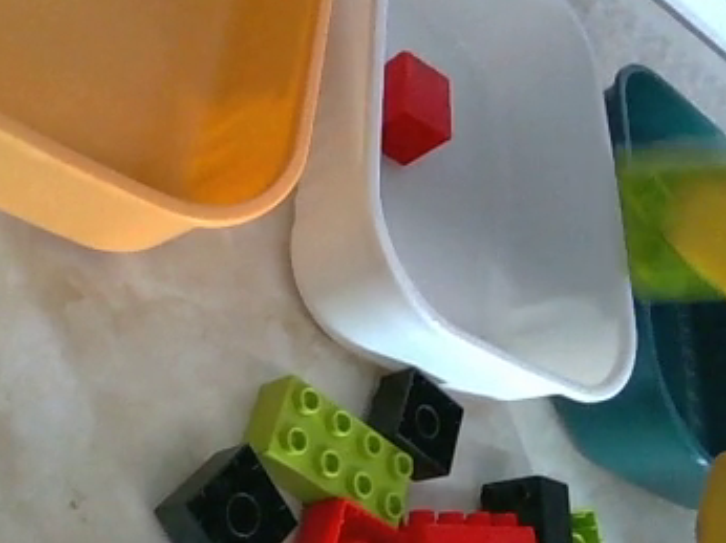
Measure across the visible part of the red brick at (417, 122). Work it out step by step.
Actual size ≈ 4.7 cm
Endpoints: (417, 59), (417, 158)
Apparent size = 158 − 59 = 99 px
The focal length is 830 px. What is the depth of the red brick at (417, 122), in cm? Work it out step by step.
Distance from the camera = focal length × actual size / apparent size = 830 × 4.7 / 99 = 39.4 cm
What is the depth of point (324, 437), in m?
0.30
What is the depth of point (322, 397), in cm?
30.2
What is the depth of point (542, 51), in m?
0.47
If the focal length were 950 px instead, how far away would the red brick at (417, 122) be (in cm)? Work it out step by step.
Distance from the camera = focal length × actual size / apparent size = 950 × 4.7 / 99 = 45.1 cm
